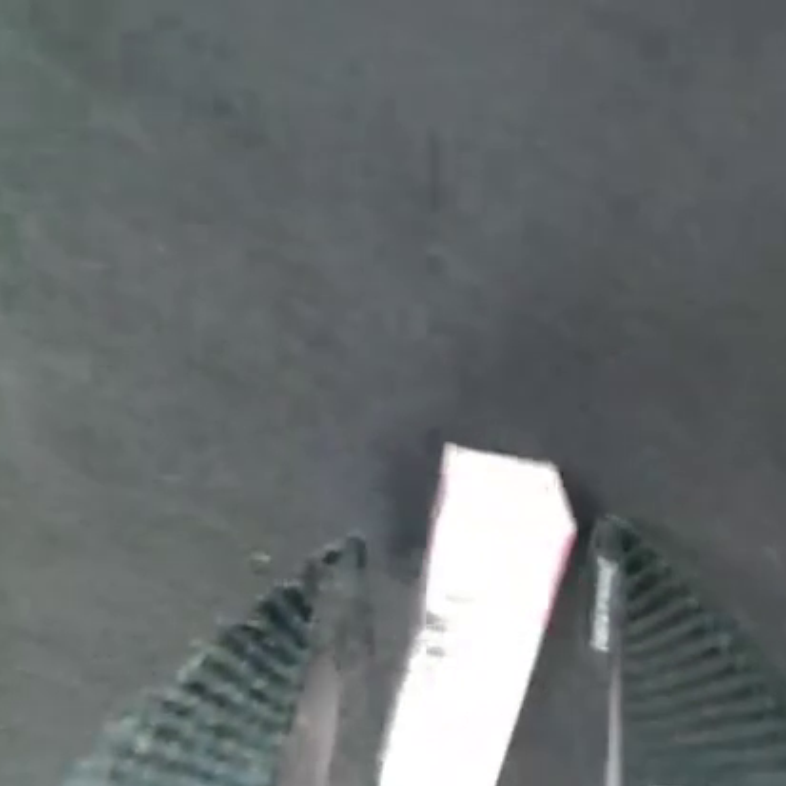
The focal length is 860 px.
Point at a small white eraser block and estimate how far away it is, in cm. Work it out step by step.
Location: (501, 518)
Edges: (415, 635), (534, 660)
Span in the image = √((534 - 415)² + (660 - 635)²) = 122 px
Real span ≈ 1.7 cm
Distance = focal length · real span / span in the image = 860 · 1.7 / 122 = 12.0 cm
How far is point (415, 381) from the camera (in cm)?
11.8
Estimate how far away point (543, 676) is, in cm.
14.5
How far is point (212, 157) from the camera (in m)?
0.105
